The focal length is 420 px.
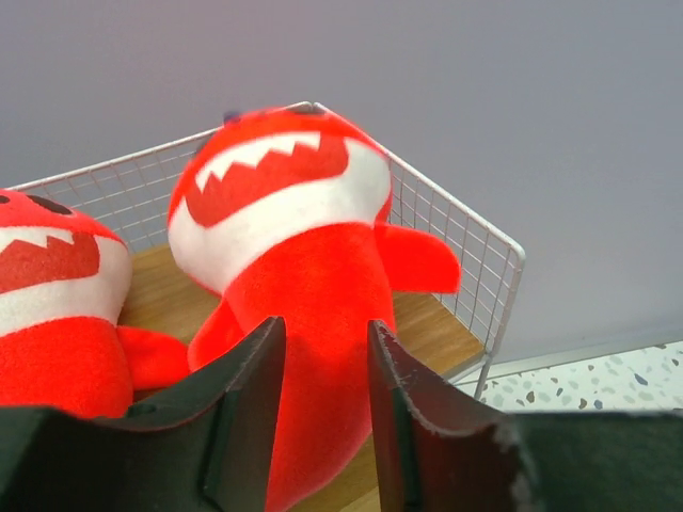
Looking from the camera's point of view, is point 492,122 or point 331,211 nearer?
point 331,211

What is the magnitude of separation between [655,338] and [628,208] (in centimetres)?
33.5

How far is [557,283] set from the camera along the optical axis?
1.845ft

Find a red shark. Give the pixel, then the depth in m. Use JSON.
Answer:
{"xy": [288, 213], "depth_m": 0.168}

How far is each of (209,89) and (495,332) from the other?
11.95 inches

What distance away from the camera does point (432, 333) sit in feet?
0.730

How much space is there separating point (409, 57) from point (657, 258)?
1.542ft

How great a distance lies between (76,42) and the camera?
13.06 inches

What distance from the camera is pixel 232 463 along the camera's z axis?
3.04 inches

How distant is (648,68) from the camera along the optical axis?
0.379m

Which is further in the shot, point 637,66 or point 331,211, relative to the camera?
point 637,66

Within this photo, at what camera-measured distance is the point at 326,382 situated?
0.484 ft

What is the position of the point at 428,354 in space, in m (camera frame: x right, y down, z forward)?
(0.041, 0.049, 0.214)

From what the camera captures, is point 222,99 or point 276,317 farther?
point 222,99

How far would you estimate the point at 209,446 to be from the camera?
0.212ft

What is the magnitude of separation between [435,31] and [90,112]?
1.011 ft

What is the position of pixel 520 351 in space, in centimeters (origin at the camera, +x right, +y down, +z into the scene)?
(27.7, 14.8, 66.7)

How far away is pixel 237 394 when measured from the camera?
0.268 feet
